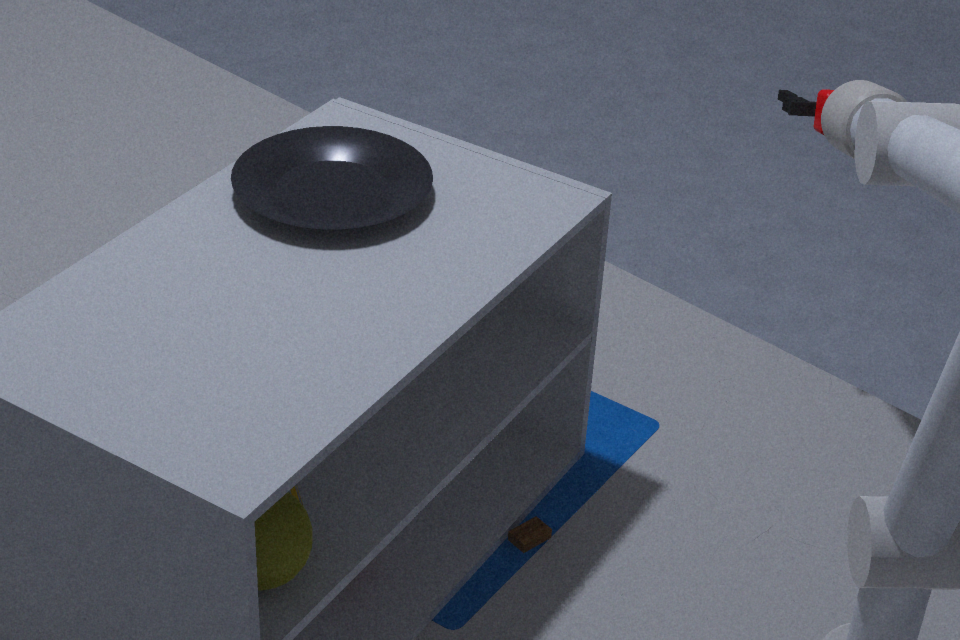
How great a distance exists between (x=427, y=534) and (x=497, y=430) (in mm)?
143

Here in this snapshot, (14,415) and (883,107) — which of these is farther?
(883,107)

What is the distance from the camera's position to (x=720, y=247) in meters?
2.945

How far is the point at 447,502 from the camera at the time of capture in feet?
4.747

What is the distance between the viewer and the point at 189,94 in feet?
6.765

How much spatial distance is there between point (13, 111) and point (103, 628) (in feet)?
3.288

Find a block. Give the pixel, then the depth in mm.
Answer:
[529, 534], 1417 mm

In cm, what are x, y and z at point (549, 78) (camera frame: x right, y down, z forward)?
(14.7, -51.2, 345.4)

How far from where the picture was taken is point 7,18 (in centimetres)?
221.4

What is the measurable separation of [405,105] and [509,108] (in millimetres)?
213

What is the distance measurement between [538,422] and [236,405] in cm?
47.0

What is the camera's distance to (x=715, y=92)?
135.26 inches

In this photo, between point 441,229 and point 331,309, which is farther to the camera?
point 441,229

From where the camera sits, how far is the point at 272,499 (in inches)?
41.03

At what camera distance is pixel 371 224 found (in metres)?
1.271

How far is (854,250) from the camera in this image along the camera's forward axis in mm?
2957

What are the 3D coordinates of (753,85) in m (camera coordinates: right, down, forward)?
(0.583, -0.500, 3.469)

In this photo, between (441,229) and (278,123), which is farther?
(278,123)
